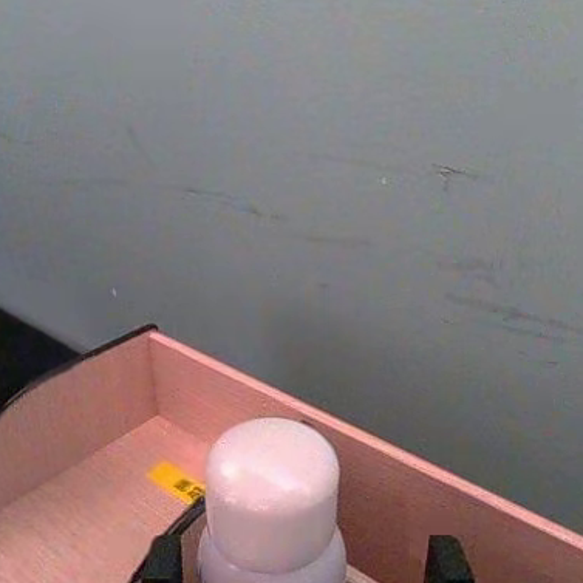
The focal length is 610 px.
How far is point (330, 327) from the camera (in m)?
0.36
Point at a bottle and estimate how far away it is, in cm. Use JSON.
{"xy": [271, 551], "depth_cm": 15.3}
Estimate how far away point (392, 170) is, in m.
0.29
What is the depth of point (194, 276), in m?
0.42
